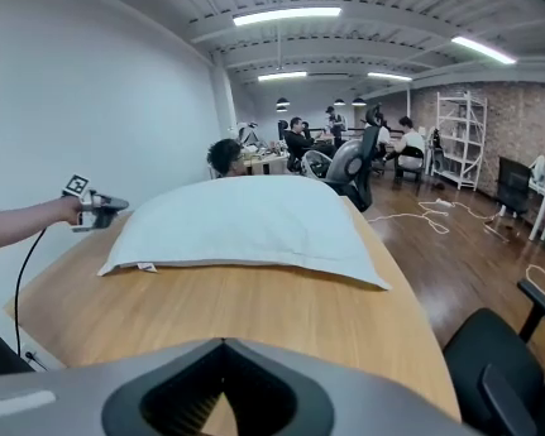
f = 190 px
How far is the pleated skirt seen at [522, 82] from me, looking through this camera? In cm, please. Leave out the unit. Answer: Not visible.
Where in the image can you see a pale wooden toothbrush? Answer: Pale wooden toothbrush not visible.
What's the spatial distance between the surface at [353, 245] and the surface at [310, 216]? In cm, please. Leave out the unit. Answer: 10.6
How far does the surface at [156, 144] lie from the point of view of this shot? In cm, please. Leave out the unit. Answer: 175.6
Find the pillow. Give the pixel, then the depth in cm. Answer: [248, 228], 40.0 centimeters
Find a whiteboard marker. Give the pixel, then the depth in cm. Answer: Can't see any whiteboard marker.
